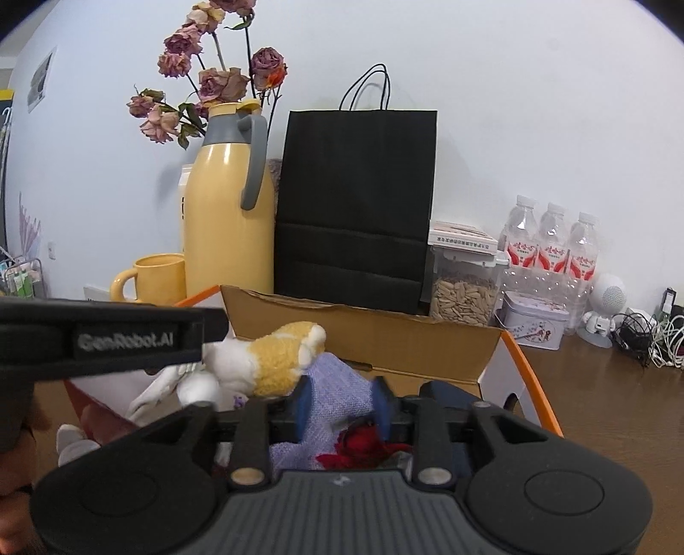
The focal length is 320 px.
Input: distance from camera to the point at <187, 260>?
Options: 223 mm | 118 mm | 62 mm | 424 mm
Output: 424 mm
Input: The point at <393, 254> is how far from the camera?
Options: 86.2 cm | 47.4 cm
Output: 47.4 cm
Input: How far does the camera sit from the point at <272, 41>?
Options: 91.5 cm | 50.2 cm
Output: 50.2 cm
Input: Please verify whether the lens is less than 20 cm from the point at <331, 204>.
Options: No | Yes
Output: No
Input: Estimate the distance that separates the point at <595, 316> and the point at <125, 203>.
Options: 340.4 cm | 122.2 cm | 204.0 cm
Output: 122.2 cm
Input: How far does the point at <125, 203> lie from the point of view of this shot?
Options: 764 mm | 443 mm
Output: 764 mm
